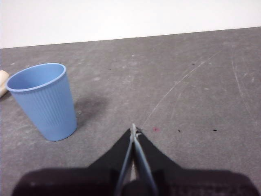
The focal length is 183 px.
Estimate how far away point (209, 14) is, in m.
0.652
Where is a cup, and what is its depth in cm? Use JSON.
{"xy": [43, 99], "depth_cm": 24.7}
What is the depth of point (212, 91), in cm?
36.1
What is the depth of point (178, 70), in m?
0.451
